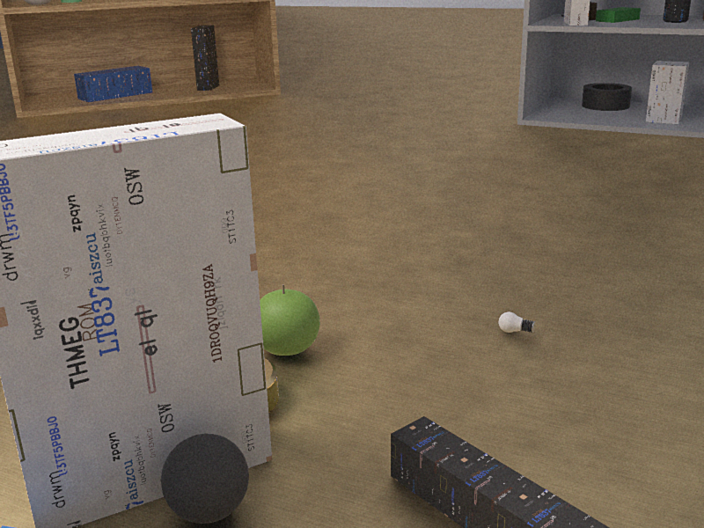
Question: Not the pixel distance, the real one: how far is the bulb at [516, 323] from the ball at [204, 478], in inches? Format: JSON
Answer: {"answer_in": 16.7}

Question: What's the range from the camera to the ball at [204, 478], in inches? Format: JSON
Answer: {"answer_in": 22.3}

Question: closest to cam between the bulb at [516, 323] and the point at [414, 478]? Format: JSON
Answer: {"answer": "point at [414, 478]"}

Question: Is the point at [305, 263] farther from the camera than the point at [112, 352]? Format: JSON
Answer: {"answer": true}

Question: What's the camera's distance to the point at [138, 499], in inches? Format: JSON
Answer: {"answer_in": 24.3}

